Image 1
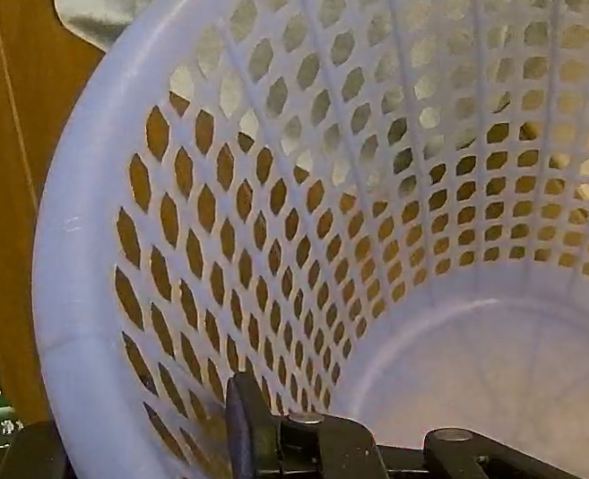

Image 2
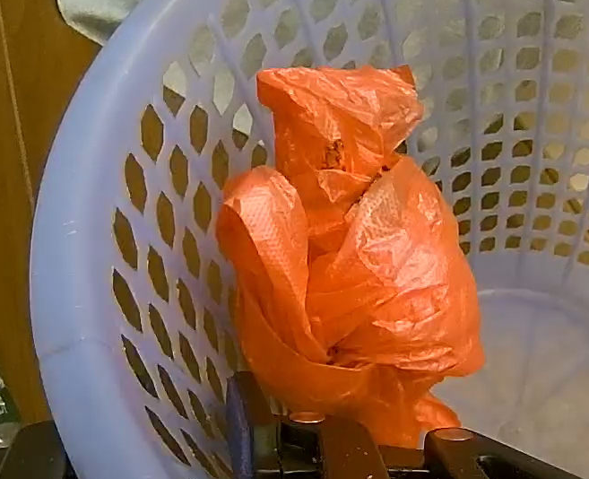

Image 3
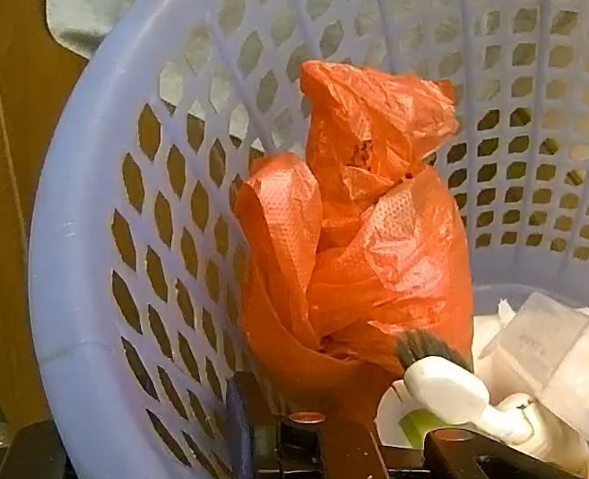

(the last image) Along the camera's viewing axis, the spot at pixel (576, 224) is 26 cm out.
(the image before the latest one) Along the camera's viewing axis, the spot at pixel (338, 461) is 9 cm out.
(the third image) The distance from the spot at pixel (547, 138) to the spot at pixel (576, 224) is 4 cm.
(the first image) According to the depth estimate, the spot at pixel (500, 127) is 22 cm from the camera.
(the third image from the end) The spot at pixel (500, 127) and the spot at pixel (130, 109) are 15 cm apart.
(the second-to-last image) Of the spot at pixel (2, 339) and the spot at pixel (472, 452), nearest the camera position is the spot at pixel (472, 452).
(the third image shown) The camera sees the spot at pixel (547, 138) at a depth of 25 cm.
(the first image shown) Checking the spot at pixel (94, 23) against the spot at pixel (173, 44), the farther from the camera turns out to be the spot at pixel (94, 23).
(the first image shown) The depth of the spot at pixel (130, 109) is 12 cm.
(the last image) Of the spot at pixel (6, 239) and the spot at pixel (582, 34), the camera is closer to the spot at pixel (582, 34).
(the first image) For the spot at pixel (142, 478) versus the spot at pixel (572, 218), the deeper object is the spot at pixel (572, 218).
